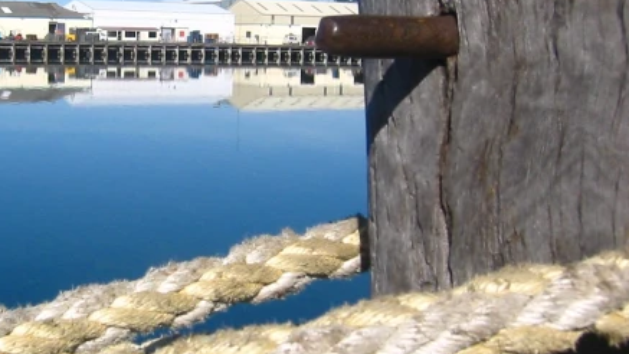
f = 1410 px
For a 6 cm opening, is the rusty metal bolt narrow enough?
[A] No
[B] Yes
[B] Yes
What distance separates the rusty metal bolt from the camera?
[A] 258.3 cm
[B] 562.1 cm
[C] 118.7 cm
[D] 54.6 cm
[C] 118.7 cm
